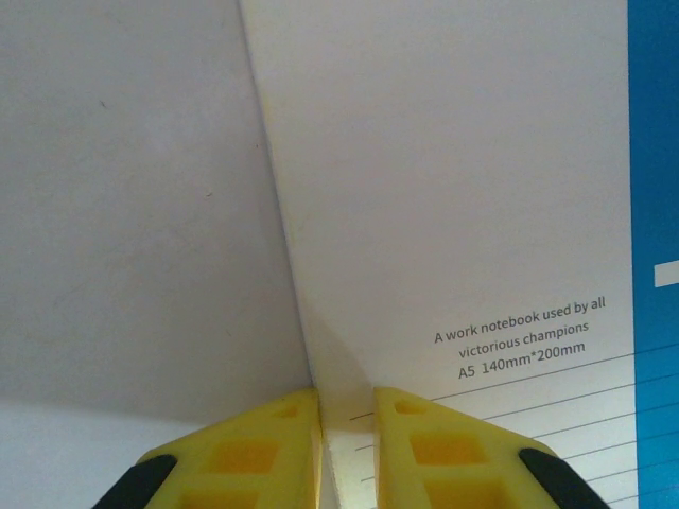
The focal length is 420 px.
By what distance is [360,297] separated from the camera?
0.289ft

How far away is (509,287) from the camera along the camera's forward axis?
0.09m

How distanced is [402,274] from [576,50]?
5.7 centimetres

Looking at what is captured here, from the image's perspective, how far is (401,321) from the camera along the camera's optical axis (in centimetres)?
9.1

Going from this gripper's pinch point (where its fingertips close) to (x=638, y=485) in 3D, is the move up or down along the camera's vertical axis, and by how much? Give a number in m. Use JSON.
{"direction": "down", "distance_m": 0.025}

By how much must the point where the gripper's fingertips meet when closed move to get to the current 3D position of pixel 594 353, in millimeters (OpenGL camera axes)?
(59, 11, -4)

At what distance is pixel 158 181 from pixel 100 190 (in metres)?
0.01

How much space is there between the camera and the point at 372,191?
0.08 metres

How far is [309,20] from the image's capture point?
0.248ft

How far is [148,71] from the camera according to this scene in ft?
0.24

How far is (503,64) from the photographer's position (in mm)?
82

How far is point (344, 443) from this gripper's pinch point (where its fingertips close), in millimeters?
9

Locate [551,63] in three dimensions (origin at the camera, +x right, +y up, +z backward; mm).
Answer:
(42, 38, -83)

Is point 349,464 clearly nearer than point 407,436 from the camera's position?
No

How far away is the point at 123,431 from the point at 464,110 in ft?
0.32

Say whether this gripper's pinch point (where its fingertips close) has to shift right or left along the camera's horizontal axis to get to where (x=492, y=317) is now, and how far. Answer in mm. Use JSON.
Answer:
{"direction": "right", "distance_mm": 33}

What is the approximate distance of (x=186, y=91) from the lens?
7.6 cm

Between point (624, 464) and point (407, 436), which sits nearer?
point (407, 436)

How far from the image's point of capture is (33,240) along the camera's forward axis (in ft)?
0.25

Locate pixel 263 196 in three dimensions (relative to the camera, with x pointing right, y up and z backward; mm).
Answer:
(-15, 11, -81)

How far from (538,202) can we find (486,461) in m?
0.05

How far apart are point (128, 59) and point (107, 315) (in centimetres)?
4.8

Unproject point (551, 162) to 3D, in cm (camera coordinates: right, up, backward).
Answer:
(4.4, 1.9, -8.7)

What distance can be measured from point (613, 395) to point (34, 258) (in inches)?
5.15
